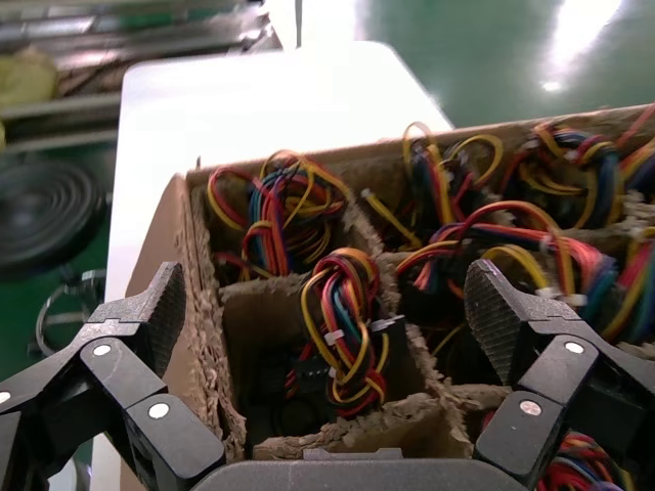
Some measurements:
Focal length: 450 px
[request] Where in the image do you see the white table, and how far from the camera (in centimetres)?
[reply] column 267, row 102, 82 centimetres
